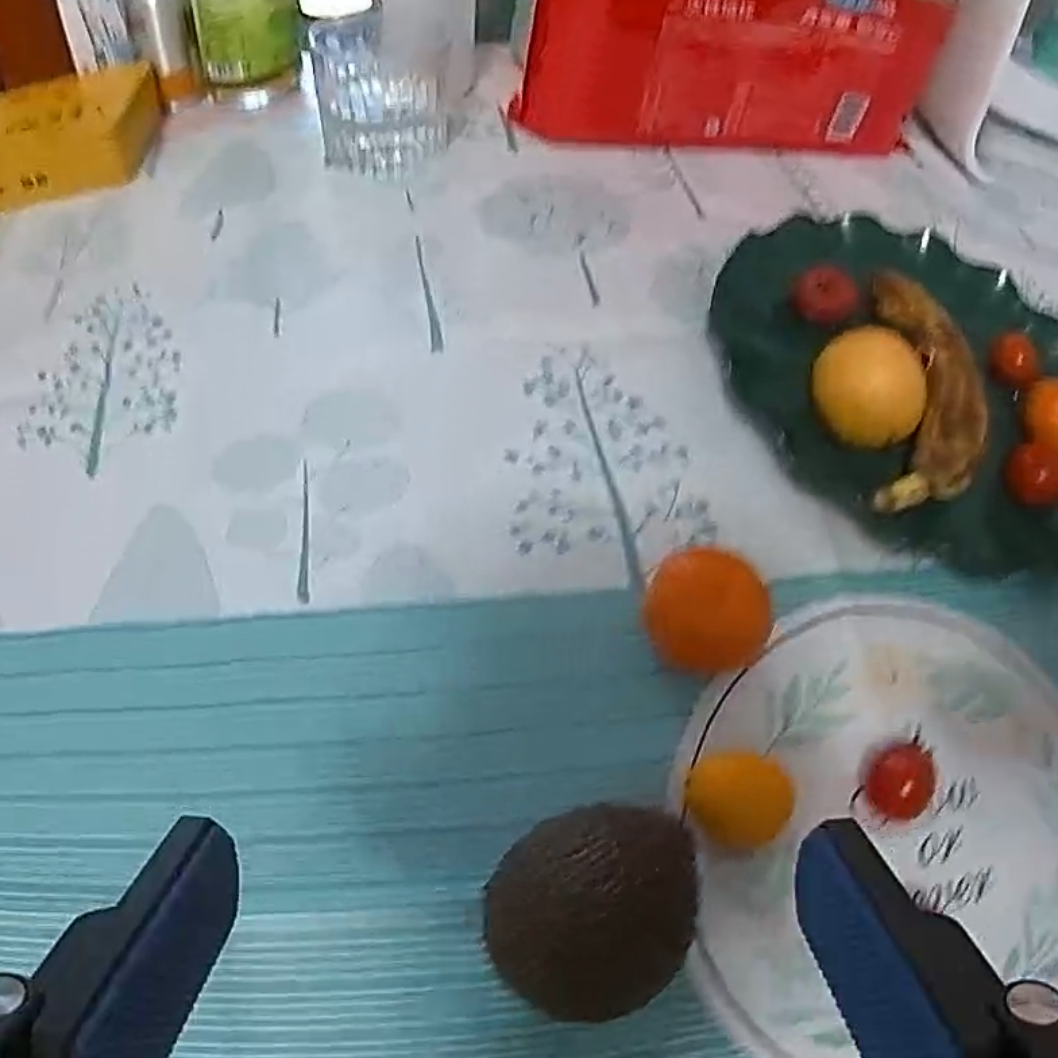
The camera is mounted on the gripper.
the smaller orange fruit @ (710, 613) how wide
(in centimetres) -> Looks like 4.7 centimetres.
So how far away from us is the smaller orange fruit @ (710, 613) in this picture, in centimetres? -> About 27.6 centimetres from the camera.
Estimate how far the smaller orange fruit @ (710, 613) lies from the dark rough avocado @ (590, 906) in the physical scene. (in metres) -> Estimated: 0.114 metres.
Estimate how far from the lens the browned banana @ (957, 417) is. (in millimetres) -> About 326 millimetres from the camera.
